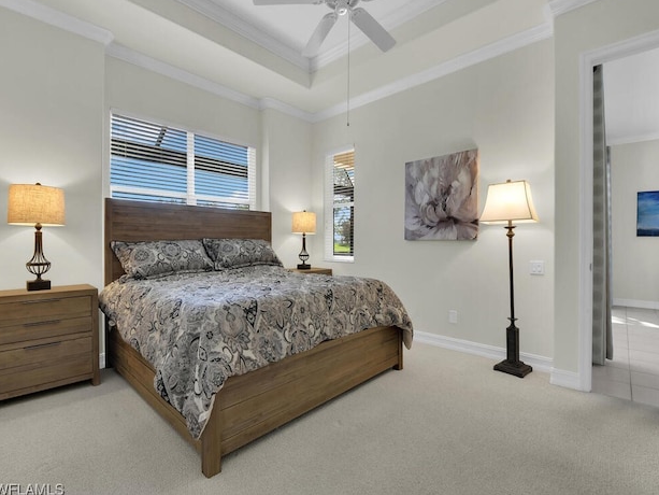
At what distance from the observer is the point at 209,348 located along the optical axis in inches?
62.7

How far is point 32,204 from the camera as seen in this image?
7.77ft

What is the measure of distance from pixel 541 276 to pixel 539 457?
5.39 feet

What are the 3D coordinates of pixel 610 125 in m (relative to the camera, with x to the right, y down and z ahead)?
(4.32, -1.88, 5.26)

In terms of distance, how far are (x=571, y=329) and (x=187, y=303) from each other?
2.71 metres

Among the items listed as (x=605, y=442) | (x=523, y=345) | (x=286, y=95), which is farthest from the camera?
(x=286, y=95)

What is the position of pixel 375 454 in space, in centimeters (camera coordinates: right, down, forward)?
(24, 108, 177)

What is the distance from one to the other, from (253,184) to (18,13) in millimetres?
2573

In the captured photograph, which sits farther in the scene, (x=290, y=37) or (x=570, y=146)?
(x=290, y=37)

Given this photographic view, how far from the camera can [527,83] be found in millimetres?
3008

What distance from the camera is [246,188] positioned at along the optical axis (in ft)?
14.7

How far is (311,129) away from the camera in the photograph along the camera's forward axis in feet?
16.4

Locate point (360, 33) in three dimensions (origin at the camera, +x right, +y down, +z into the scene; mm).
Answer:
(313, -2156, 3415)

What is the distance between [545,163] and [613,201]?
4.14 meters

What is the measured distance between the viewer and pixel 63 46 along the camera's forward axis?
2.80 metres

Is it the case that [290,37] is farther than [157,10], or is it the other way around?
[290,37]

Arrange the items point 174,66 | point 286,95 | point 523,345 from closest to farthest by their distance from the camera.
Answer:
point 523,345
point 174,66
point 286,95

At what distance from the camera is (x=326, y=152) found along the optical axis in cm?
479

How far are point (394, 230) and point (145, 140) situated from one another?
114 inches

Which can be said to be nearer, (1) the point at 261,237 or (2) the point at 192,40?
(2) the point at 192,40

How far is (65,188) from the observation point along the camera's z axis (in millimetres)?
2815

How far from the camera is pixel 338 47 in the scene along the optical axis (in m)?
3.65

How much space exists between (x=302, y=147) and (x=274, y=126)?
530 millimetres
